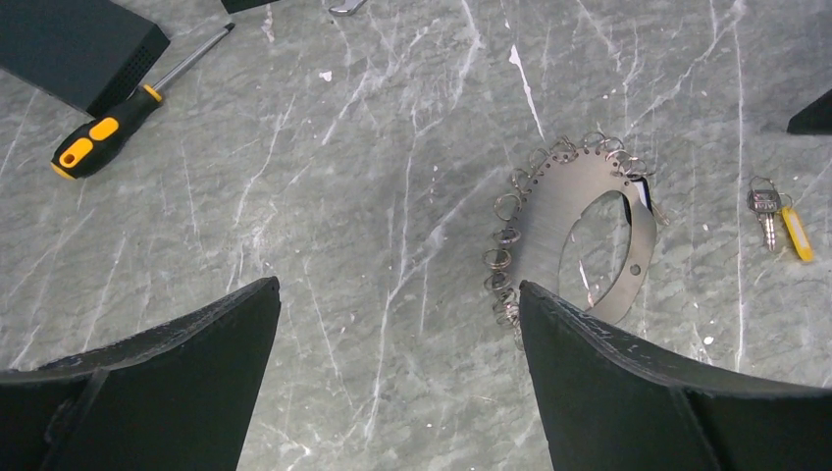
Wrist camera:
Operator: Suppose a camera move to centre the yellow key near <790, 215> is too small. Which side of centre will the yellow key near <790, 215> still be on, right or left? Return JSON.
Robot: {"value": "right"}
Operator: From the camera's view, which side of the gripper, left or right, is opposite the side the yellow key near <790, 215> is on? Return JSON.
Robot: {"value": "left"}
